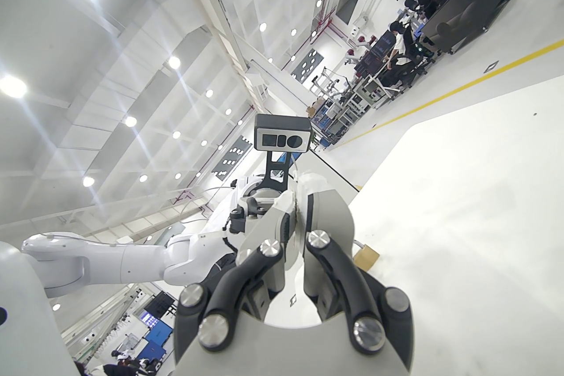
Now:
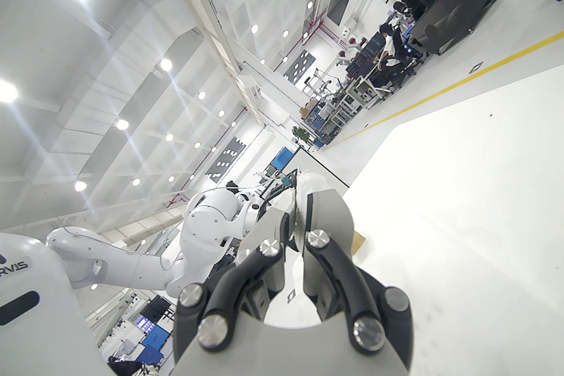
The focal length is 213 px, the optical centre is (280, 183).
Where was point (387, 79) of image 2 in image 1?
[396, 78]
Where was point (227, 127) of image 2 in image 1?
[234, 125]
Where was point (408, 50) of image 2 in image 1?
[419, 49]
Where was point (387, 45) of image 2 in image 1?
[398, 44]
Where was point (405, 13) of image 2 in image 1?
[417, 10]
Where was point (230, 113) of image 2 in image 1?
[237, 111]
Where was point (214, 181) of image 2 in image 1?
[220, 179]
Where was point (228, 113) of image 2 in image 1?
[235, 111]
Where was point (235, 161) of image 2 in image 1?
[241, 159]
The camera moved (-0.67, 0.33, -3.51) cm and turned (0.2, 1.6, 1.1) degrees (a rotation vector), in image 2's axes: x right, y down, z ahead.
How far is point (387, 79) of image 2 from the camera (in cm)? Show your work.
In image 1: (396, 78)
Lens distortion: small
Corrected for the turn = (396, 78) rotated by (-0.2, -1.6, -1.1) degrees = (386, 78)
Disparity in x = 386 - 387 = -1 px, too small to triangulate
Depth ≈ 411.9 cm
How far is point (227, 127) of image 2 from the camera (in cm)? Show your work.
In image 1: (234, 125)
Lens distortion: small
Corrected for the turn = (234, 125) rotated by (-0.2, -1.6, -1.1) degrees = (227, 126)
Disparity in y = 126 - 127 = -1 px, too small to triangulate
Depth ≈ 656.5 cm
